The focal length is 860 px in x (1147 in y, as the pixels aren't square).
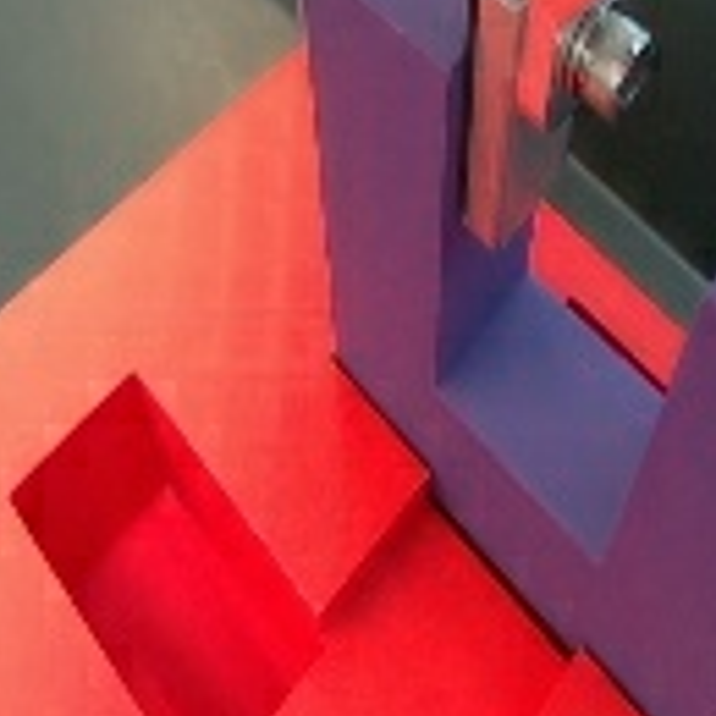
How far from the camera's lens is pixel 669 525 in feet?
0.443

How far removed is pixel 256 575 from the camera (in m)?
0.206

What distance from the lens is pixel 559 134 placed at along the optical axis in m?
0.135

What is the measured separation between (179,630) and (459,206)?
125 millimetres

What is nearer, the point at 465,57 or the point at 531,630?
the point at 465,57

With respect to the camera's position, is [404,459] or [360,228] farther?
[404,459]

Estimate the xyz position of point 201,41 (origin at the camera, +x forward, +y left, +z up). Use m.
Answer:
(0.317, 0.058, 0.089)

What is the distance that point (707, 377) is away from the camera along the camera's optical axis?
112 mm

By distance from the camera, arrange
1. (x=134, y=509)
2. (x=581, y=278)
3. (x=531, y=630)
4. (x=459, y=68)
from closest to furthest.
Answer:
(x=459, y=68) < (x=531, y=630) < (x=581, y=278) < (x=134, y=509)

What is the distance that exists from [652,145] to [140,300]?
0.166 m

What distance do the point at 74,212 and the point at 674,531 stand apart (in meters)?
0.216

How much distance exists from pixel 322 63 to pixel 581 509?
7.7 centimetres

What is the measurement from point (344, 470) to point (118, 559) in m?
0.075

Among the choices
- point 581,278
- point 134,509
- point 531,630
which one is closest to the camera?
point 531,630

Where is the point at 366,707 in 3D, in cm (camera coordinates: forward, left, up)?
(17.9, -0.2, -5.4)

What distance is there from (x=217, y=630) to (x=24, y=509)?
0.183ft

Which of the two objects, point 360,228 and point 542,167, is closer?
point 542,167

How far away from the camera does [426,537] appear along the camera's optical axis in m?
0.193

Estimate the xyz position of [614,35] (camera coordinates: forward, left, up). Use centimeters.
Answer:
(11.0, -3.4, 3.2)

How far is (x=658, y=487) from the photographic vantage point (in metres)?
0.133

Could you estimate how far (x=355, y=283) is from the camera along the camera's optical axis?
175 mm

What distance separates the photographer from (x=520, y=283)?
185 mm

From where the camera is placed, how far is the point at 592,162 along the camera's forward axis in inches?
11.41
